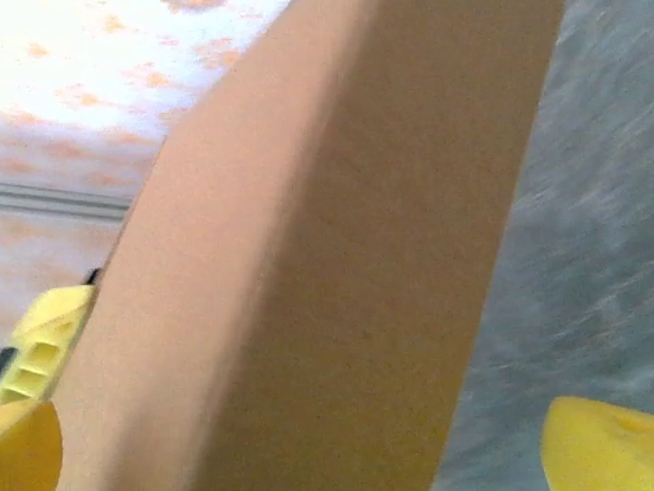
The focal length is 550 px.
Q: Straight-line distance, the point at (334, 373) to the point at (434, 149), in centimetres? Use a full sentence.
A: Measured in 3D, the distance from the point at (334, 373) to the point at (434, 149) is 3.6 centimetres.
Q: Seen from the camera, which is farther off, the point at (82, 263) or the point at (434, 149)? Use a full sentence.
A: Of the two, the point at (82, 263) and the point at (434, 149), the farther is the point at (82, 263).
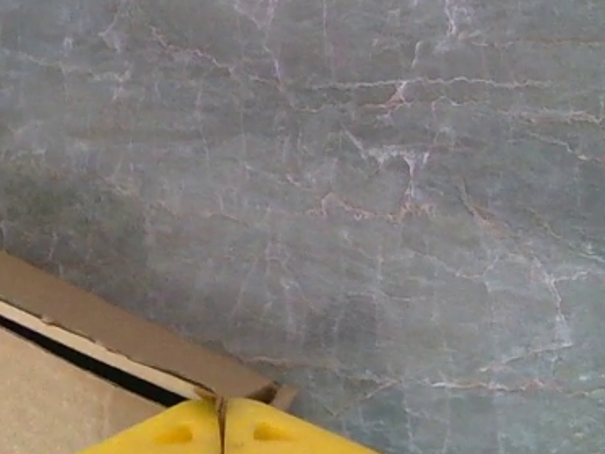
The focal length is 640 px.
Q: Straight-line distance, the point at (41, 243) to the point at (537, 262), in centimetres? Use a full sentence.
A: Measured in 3D, the distance from the point at (41, 243) to the point at (537, 262) is 20.7 centimetres.
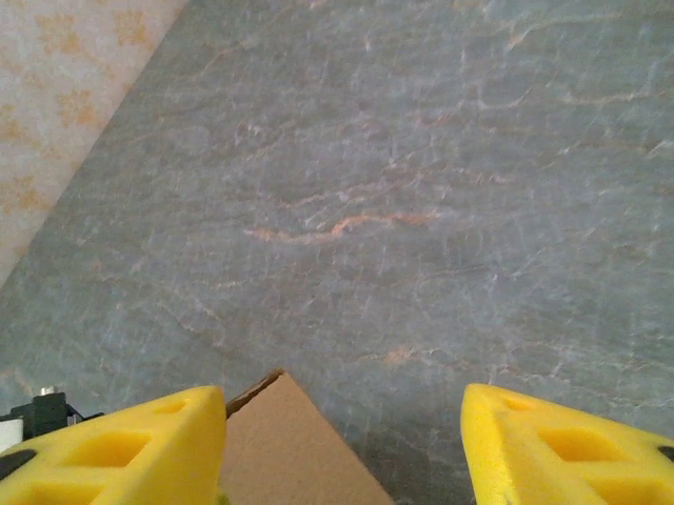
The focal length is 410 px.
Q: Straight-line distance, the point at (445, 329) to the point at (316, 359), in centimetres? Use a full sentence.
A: Measured in 3D, the distance from the point at (445, 329) to the point at (316, 359) is 9.7 centimetres.
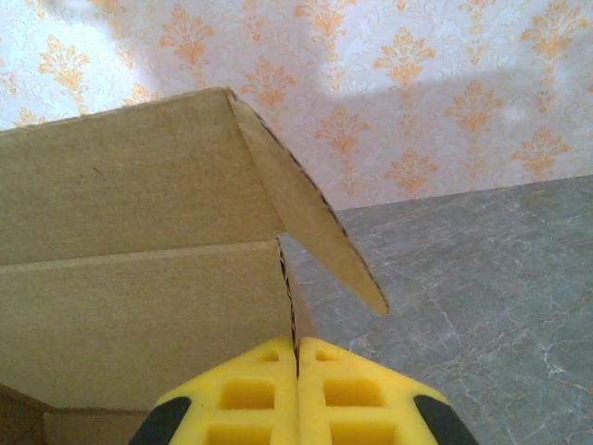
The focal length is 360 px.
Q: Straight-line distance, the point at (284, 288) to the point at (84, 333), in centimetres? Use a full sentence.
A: Measured in 3D, the distance from the point at (284, 288) to the point at (84, 333) is 8.7 centimetres.
